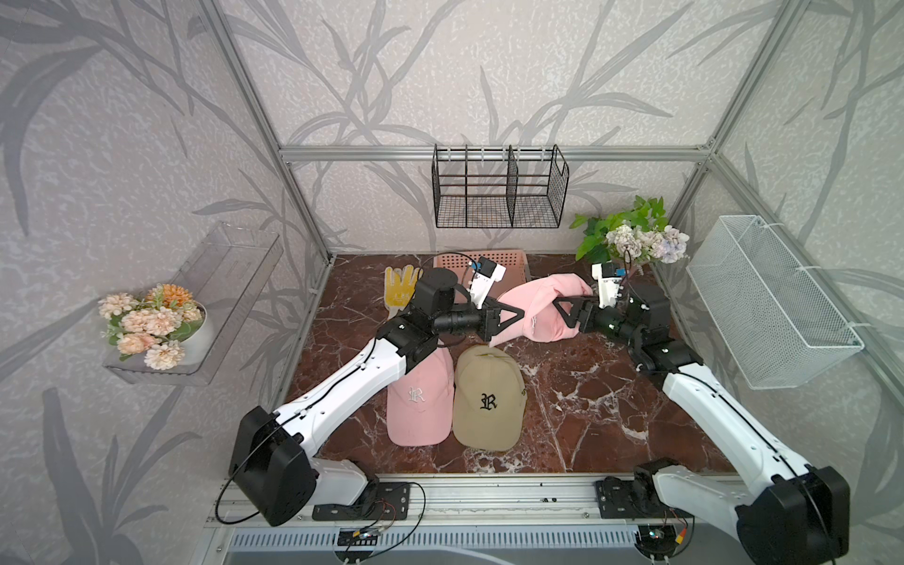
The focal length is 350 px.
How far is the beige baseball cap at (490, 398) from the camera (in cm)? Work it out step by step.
Physical size ≈ 18.7 cm
Edge pixels: (453, 398), (527, 398)
Apparent size = 527 - 453 = 74 px
Distance from the camera = focal length × physical size / apparent size = 350 × 18.7 / 74 = 88.4 cm
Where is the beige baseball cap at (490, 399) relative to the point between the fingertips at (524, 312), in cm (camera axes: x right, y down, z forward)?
-6.1, 21.9, 14.2
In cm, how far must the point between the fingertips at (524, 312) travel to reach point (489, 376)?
23.1
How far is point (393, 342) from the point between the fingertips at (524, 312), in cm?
26.9
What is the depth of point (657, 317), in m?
0.583
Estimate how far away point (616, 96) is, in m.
0.871
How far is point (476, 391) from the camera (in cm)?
85.2
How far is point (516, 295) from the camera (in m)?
0.686
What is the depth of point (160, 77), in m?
0.626
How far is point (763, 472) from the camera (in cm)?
41.5
